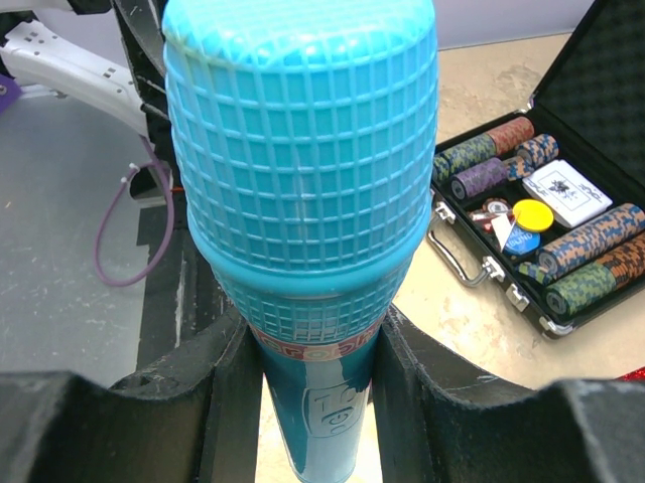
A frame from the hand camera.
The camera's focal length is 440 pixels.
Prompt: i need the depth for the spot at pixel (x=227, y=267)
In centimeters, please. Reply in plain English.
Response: Relative to the camera, the spot at pixel (x=227, y=267) sits at a depth of 6.9cm.

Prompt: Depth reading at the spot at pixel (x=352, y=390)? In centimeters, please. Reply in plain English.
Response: The camera sees the spot at pixel (x=352, y=390) at a depth of 11.7cm.

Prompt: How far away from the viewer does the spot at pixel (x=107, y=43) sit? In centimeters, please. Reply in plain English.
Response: In camera coordinates, the spot at pixel (x=107, y=43) has a depth of 76.0cm.

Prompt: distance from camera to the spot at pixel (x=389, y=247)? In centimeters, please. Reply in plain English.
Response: In this image, the depth of the spot at pixel (x=389, y=247) is roughly 6.6cm.

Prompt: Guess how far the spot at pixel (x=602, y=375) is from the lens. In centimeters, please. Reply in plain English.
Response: The spot at pixel (x=602, y=375) lies at roughly 46.8cm from the camera.

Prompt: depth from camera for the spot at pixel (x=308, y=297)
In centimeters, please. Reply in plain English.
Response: Seen from the camera, the spot at pixel (x=308, y=297) lies at a depth of 6.9cm.

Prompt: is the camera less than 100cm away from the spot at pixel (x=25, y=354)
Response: Yes

